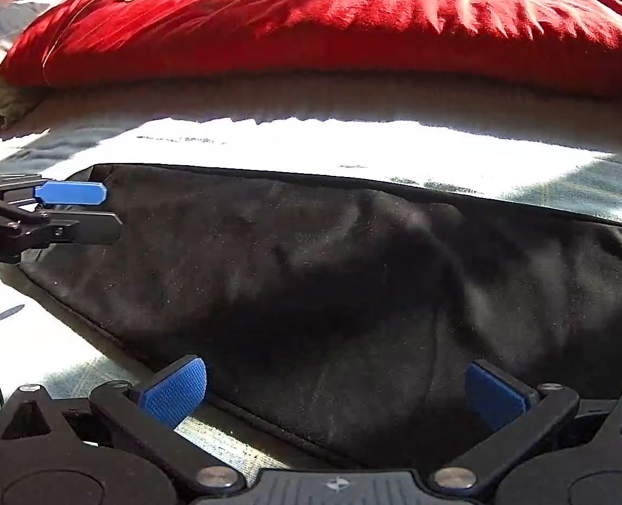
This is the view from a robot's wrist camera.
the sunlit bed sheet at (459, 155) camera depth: 36.6 cm.
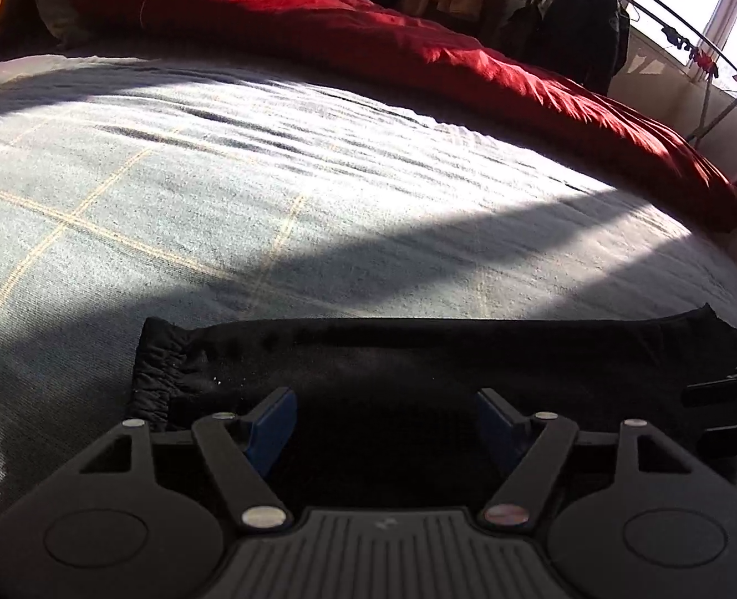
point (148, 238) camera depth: 25.3 cm.
